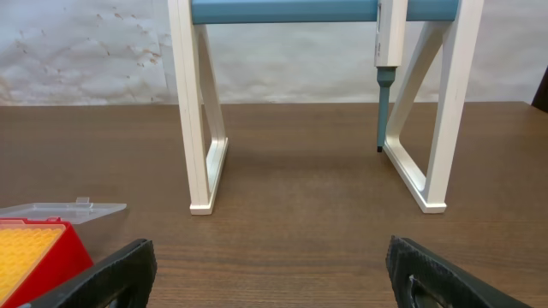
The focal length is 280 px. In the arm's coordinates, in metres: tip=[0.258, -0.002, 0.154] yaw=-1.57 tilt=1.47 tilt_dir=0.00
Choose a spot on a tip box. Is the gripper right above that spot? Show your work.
Tip box: pixel (35, 244)
Going straight down, the gripper lands: below the image
Gap right in the image ≈ -0.211 m
Gap up in the image ≈ 0.090 m
Image right, in the arm's axes = (cos(yaw), sin(yaw)) = (cos(-1.57), sin(-1.57)) = (0.001, -1.000)
Image up, in the arm's axes = (-sin(yaw), cos(yaw)) = (1.000, 0.001)
Move = gap right × image right + gap up × image up = -0.211 × (0.001, -1.000) + 0.090 × (1.000, 0.001) = (0.090, 0.211) m
Target = tip + move = (0.258, -0.002) + (0.090, 0.211) = (0.348, 0.209) m
Length of the move = √(0.090² + 0.211²) = 0.229 m
Lined up (within 0.02 m)? 0.229 ≥ 0.02, so no
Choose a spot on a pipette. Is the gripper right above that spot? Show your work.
Pipette: pixel (390, 51)
Going straight down, the gripper lands: below the image
Gap right in the image ≈ 0.104 m
Gap up in the image ≈ 0.203 m
Image right, in the arm's axes = (cos(yaw), sin(yaw)) = (cos(-1.57), sin(-1.57)) = (0.001, -1.000)
Image up, in the arm's axes = (-sin(yaw), cos(yaw)) = (1.000, 0.001)
Move = gap right × image right + gap up × image up = 0.104 × (0.001, -1.000) + 0.203 × (1.000, 0.001) = (0.203, -0.104) m
Target = tip + move = (0.258, -0.002) + (0.203, -0.104) = (0.461, -0.106) m
Length of the move = √(0.203² + (-0.104)²) = 0.228 m
Lined up (within 0.02 m)? 0.228 ≥ 0.02, so no
